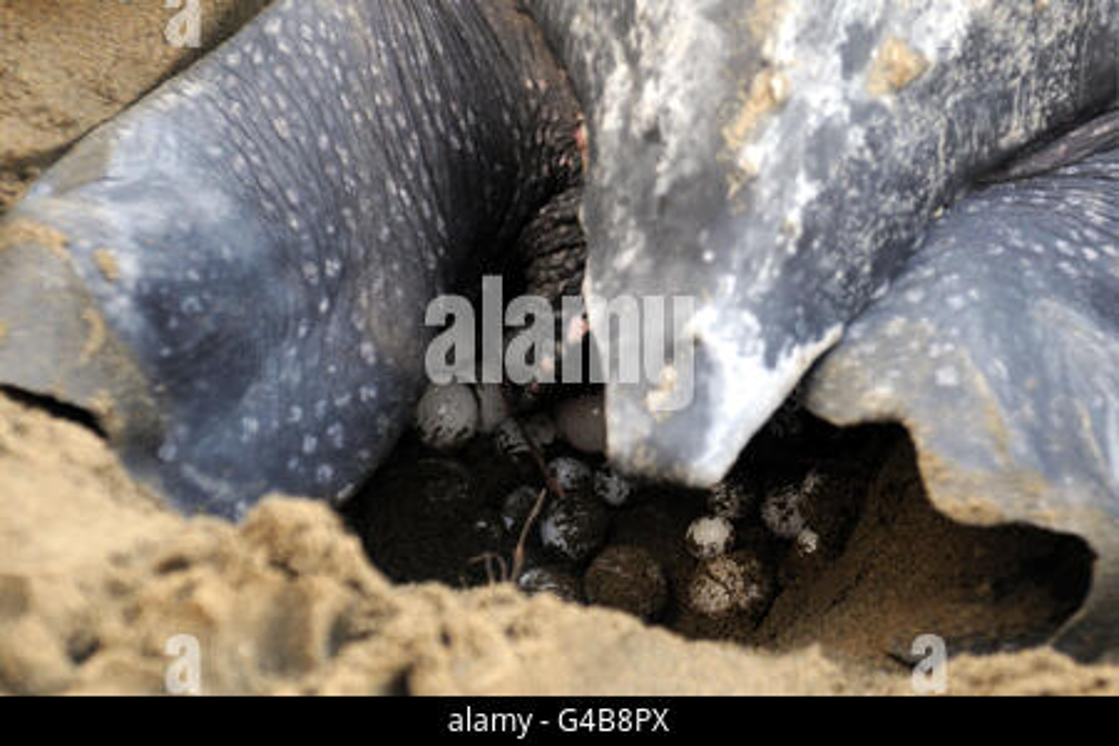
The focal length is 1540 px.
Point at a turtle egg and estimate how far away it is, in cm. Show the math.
Location: (732, 588)
Edge pixels: (687, 595), (772, 580)
Apparent size = sqrt((772 - 687)^2 + (595 - 580)^2) = 86 px
Physical size ≈ 5.2 cm
Distance from the camera = focal length * physical size / apparent size = 1540 * 5.2 / 86 = 93.1 cm
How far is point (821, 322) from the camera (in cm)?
80.8
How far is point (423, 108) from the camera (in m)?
0.960
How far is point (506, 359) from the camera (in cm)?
99.8
